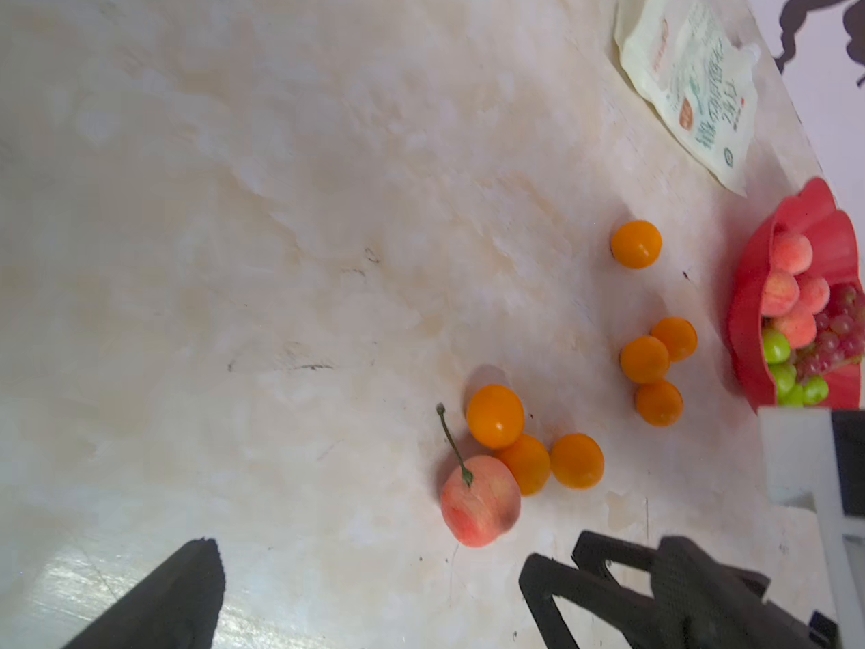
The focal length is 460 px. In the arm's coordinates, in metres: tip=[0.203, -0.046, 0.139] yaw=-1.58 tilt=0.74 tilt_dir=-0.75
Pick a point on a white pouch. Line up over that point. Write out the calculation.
White pouch: pixel (693, 74)
Going straight down, the gripper lands at: (272, 440)
Offset right in the image ≈ 0.347 m
Offset up in the image ≈ 0.253 m
Image right, in the arm's axes = (cos(yaw), sin(yaw)) = (cos(-1.58), sin(-1.58)) = (-0.009, -1.000)
Image up, in the arm's axes = (-sin(yaw), cos(yaw)) = (1.000, -0.009)
Move = offset right * image right + offset up * image up = 0.347 * (-0.009, -1.000) + 0.253 * (1.000, -0.009) = (0.250, -0.349) m
New position = tip + move = (0.203, -0.046) + (0.250, -0.349) = (0.453, -0.395) m
Distance to move = sqrt(0.250^2 + (-0.349)^2) = 0.429 m
Already lined up (within 0.02 m)? 0.429 >= 0.02, so no
